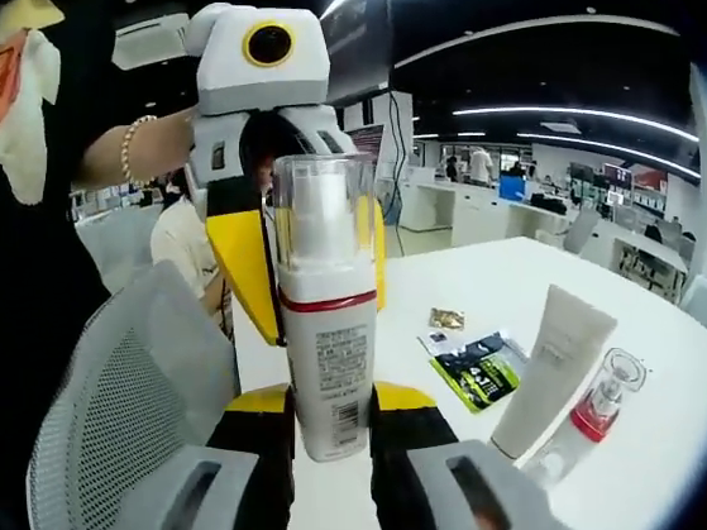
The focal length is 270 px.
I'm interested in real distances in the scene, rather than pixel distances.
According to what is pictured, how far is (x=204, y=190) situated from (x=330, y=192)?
0.065 m

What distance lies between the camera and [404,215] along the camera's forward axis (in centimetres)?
399.0

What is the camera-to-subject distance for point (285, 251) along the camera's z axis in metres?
0.075

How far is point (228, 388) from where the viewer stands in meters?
0.308

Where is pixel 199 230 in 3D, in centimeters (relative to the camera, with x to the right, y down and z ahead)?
(-46.1, -10.5, 70.4)

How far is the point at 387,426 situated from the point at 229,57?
0.582 feet

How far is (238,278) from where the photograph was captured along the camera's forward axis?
0.266 ft

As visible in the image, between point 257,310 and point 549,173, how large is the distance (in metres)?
6.345

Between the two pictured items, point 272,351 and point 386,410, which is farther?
point 272,351

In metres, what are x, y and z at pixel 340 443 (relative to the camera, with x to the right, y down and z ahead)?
(-0.004, 0.073, 0.092)

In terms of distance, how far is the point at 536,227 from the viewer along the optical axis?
2.374m

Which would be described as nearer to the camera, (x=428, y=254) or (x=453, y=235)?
(x=428, y=254)

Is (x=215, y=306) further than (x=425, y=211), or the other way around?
(x=425, y=211)

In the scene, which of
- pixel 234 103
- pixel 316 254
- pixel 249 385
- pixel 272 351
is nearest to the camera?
pixel 316 254

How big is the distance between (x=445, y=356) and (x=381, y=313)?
158 mm

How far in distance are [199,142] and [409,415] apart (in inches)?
6.14

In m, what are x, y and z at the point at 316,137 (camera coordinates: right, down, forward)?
(-0.019, -0.070, 0.133)

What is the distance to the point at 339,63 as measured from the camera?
0.586m

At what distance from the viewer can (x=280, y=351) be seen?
1.243ft

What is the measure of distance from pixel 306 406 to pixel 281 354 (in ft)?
1.017

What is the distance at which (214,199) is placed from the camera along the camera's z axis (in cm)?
9.3

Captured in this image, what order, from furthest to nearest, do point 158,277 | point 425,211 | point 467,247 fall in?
point 425,211 > point 467,247 > point 158,277

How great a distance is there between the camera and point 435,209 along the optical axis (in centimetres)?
389.8
